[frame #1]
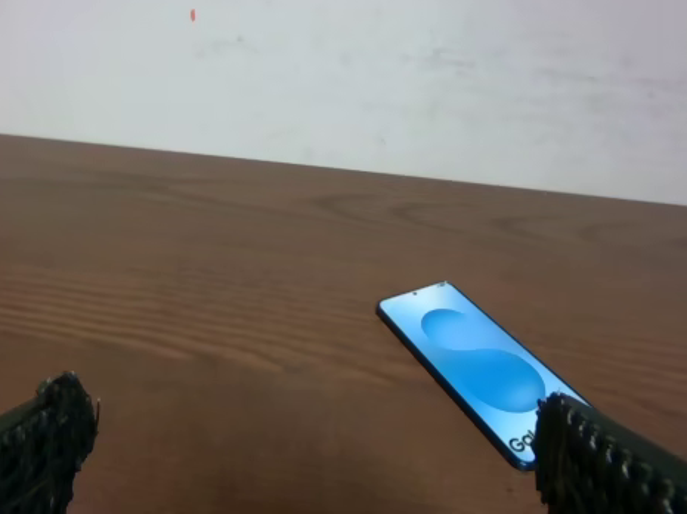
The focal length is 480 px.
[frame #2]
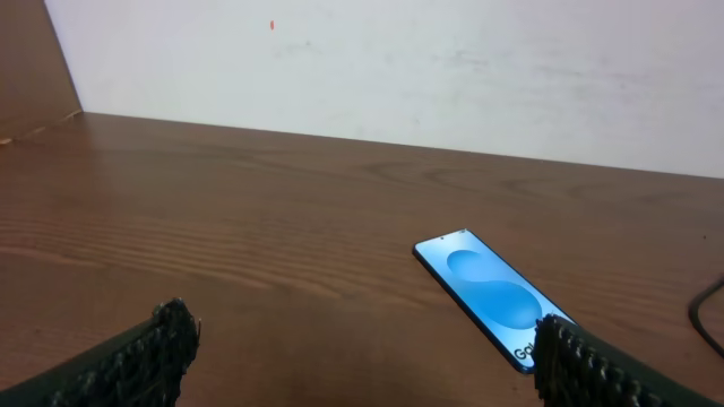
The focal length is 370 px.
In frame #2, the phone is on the right.
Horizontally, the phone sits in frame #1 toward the right.
